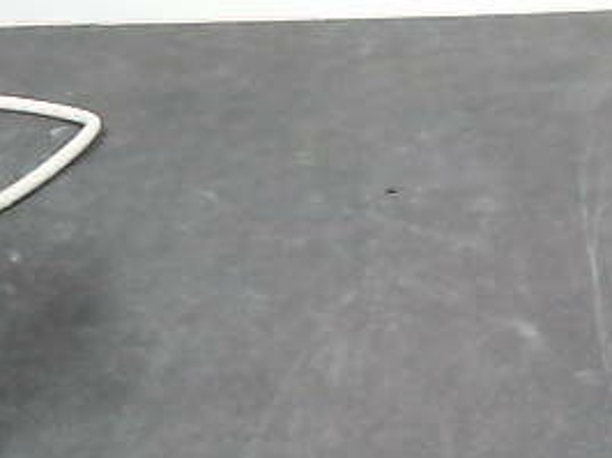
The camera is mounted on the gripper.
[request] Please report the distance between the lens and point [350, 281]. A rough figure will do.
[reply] Around 43cm.
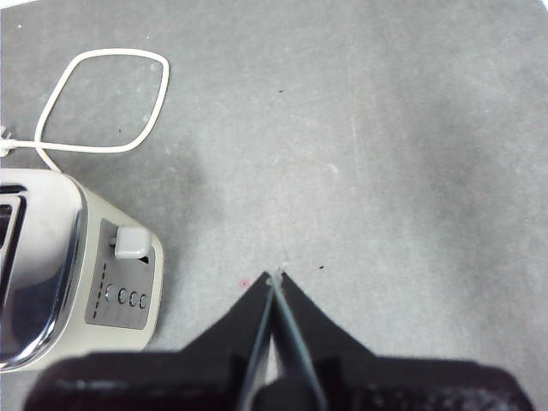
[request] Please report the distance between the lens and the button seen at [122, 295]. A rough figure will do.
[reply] Around 34cm.
